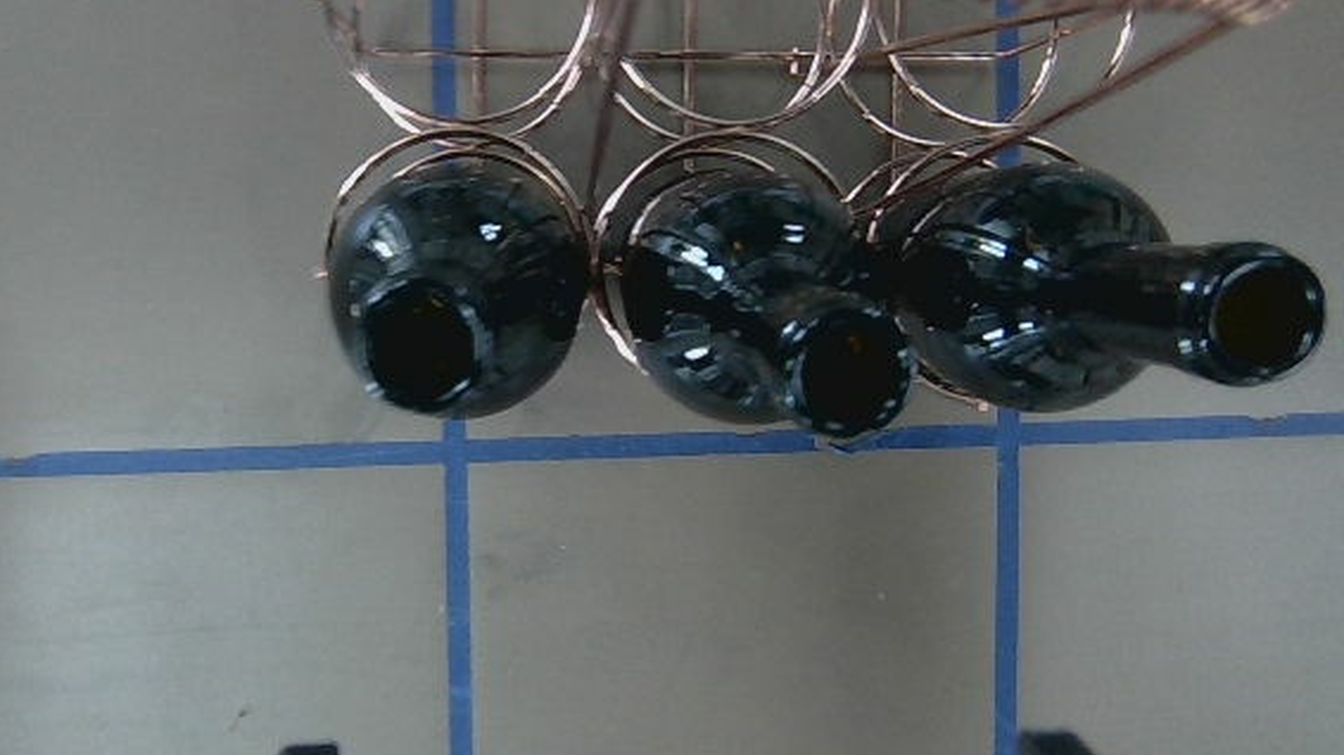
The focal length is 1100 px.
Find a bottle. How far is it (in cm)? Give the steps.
Position in the image: (1045, 283)
Opposite edges: (1089, 168), (1109, 393)
Apparent size = √((1109 − 1089)² + (393 − 168)²) = 226 px
Real size ≈ 6.3 cm
Distance from the camera = focal length × real size / apparent size = 1100 × 6.3 / 226 = 30.7 cm
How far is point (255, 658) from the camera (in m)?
0.469
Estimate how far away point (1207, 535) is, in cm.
48.3
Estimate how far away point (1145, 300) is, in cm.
24.2
